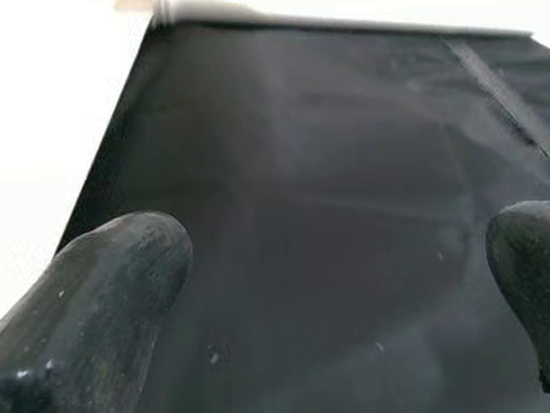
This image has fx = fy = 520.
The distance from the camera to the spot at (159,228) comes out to 0.091 m.
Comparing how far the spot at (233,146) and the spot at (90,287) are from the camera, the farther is the spot at (233,146).
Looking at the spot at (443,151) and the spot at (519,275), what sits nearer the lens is the spot at (519,275).
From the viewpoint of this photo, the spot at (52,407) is 0.060 m away.
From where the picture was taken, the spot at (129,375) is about 0.077 m away.
